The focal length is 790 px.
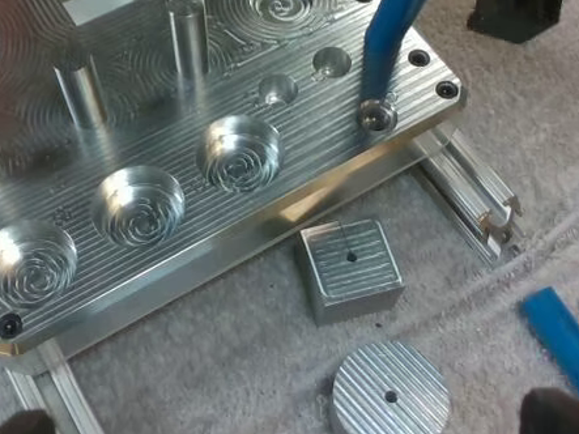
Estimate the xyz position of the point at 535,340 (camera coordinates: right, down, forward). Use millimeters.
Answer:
(117, 59, 386)

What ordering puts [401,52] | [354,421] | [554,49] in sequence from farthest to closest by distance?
1. [554,49]
2. [401,52]
3. [354,421]

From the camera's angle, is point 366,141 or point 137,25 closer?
point 366,141

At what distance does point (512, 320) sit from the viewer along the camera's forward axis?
0.389 m

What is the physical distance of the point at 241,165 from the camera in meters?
0.359

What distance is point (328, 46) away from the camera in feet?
1.272

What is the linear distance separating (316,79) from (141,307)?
13.5 centimetres

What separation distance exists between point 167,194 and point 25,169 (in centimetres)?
6.4

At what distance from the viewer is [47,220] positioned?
340 mm

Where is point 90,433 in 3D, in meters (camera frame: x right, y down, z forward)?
(-0.084, 0.091, 0.334)

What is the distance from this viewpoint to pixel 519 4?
0.788 feet

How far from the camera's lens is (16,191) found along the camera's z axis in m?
0.345

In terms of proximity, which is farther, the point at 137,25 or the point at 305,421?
the point at 137,25

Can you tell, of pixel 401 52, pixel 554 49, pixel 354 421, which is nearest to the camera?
pixel 354 421

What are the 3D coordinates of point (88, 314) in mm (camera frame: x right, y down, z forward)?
(-84, 40, 329)

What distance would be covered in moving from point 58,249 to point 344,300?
0.420 feet

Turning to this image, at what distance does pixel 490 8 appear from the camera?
24.2cm

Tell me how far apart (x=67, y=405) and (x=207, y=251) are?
88mm

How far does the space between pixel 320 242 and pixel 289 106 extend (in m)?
0.065

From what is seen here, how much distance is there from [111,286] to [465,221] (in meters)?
0.179

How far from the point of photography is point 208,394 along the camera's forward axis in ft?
1.202

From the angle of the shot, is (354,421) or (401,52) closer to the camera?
(354,421)

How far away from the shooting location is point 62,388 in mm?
342
